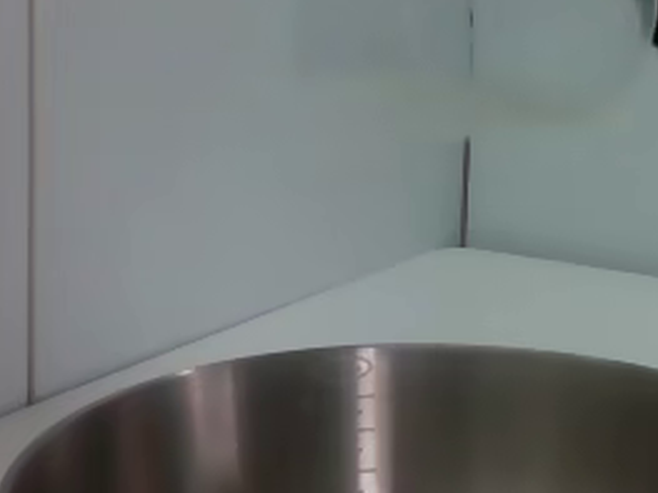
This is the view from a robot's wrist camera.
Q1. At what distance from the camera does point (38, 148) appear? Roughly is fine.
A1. As far as I can tell, point (38, 148) is 665 mm from the camera.

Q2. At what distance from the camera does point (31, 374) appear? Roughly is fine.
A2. As far as I can tell, point (31, 374) is 678 mm from the camera.

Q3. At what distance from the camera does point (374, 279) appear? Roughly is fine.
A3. As far as I can tell, point (374, 279) is 927 mm from the camera.

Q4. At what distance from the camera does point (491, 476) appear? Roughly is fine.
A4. As far as I can tell, point (491, 476) is 481 mm from the camera.

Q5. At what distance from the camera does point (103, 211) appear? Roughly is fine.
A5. As far as I can tell, point (103, 211) is 708 mm from the camera.

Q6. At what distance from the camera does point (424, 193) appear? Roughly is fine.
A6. As far as I can tell, point (424, 193) is 984 mm from the camera.

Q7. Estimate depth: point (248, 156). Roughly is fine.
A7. Looking through the camera, point (248, 156) is about 805 mm away.

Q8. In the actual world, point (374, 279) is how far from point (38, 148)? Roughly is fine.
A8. As the crow flies, point (374, 279) to point (38, 148) is 308 mm.

